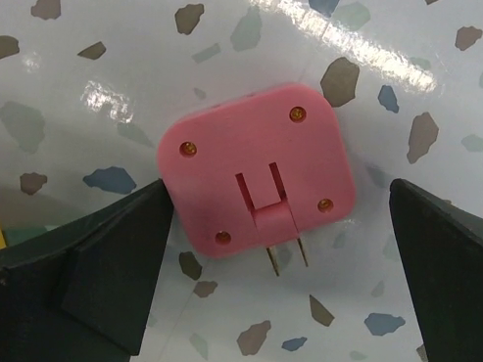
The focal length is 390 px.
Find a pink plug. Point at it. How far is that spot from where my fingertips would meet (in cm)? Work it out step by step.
Where the fingertips would meet: at (280, 189), depth ≈ 14.9 cm
Pink plug: at (253, 166), depth ≈ 13.6 cm
Forward = object depth - fingertip depth = 13.6 - 14.9 = -1.3 cm
Right of the fingertips ≈ -0.9 cm
Down from the fingertips ≈ -0.9 cm
Straight-line distance = √(forward² + right² + down²) = √((-1.3)² + (-0.9)² + (-0.9)²) = 1.8 cm
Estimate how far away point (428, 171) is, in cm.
15.9
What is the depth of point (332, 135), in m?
0.136
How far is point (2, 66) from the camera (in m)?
0.137
